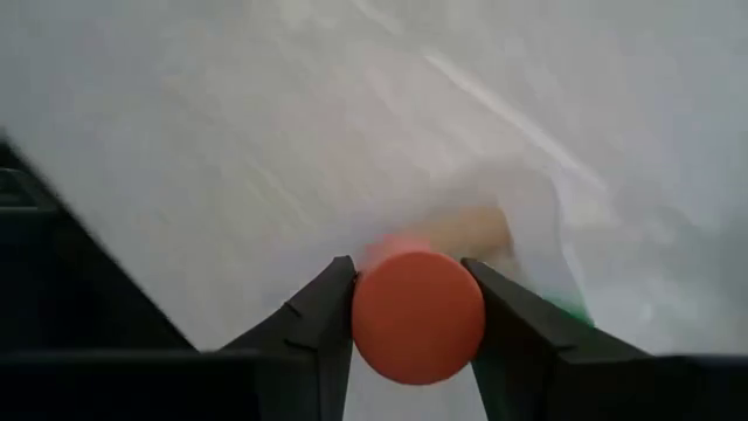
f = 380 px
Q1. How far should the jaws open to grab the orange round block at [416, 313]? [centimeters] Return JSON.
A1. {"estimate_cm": 2.9}

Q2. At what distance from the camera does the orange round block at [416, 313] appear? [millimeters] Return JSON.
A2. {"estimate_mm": 79}

